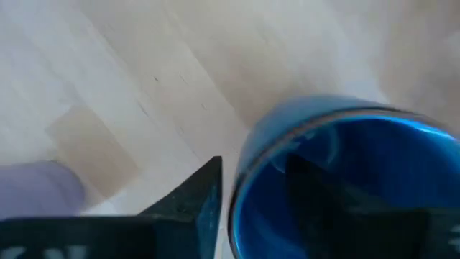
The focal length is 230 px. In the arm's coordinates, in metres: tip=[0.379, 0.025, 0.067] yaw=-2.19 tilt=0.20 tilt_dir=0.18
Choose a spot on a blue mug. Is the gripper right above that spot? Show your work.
Blue mug: at (405, 151)
Where the gripper would land: (253, 169)
Gap right in the picture: about 0.072 m
Gap up in the picture: about 0.008 m
Picture right, in the arm's axes = (cos(yaw), sin(yaw)) = (cos(-2.19), sin(-2.19)) = (-0.580, -0.814)
Picture up, in the arm's axes = (-sin(yaw), cos(yaw)) = (0.814, -0.580)
Move = gap right * picture right + gap up * picture up = 0.072 * (-0.580, -0.814) + 0.008 * (0.814, -0.580) = (-0.035, -0.063) m
Goal = tip + move = (0.379, 0.025) + (-0.035, -0.063) = (0.344, -0.038) m
Length of the move = sqrt((-0.035)^2 + (-0.063)^2) = 0.072 m
Lined up (within 0.02 m)? 0.072 >= 0.02, so no
